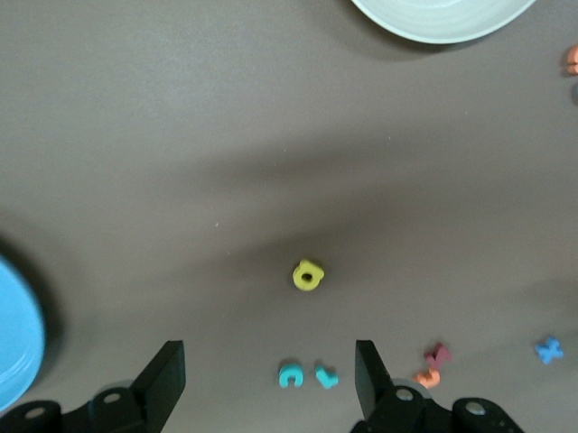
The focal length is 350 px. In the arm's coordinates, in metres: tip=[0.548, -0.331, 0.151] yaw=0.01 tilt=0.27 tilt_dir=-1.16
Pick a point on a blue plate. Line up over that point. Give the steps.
Blue plate: pixel (21, 315)
Going straight down, the gripper lands at: (260, 231)
Gap right in the picture ≈ -0.210 m
Gap up in the picture ≈ -0.058 m
Picture right, in the arm's axes = (cos(yaw), sin(yaw)) = (cos(0.01), sin(0.01)) = (1.000, 0.010)
Picture up, in the arm's axes = (-sin(yaw), cos(yaw)) = (-0.010, 1.000)
Move = gap right · picture right + gap up · picture up = -0.210 · (1.000, 0.010) + (-0.058) · (-0.010, 1.000) = (-0.209, -0.060) m
Target = tip + move = (0.548, -0.331) + (-0.209, -0.060) = (0.339, -0.391) m
Length of the move = √((-0.209)² + (-0.060)²) = 0.217 m
Lined up before the move (within 0.02 m)? 0.217 ≥ 0.02, so no
